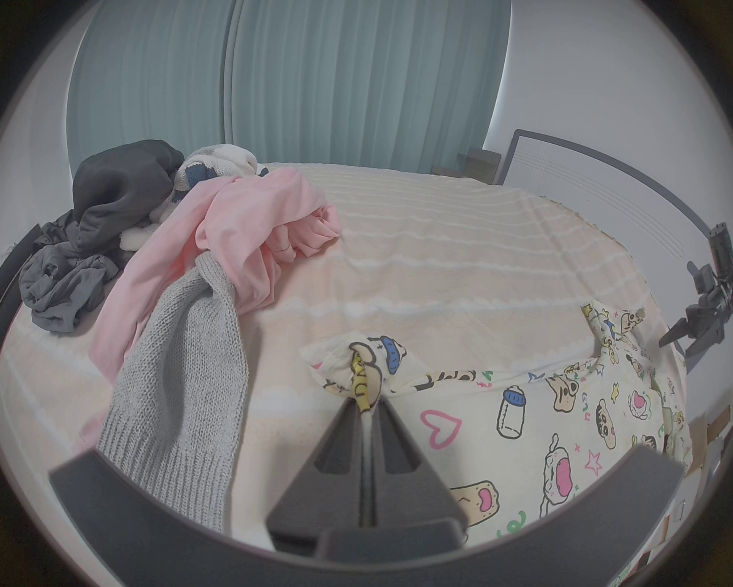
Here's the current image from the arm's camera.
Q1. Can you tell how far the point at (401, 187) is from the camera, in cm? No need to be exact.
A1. about 58 cm

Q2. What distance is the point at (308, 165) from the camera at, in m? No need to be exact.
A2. about 0.78 m

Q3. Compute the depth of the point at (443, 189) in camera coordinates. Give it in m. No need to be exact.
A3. about 0.68 m

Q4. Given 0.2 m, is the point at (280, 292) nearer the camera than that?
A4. yes

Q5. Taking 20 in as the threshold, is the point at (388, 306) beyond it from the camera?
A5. no

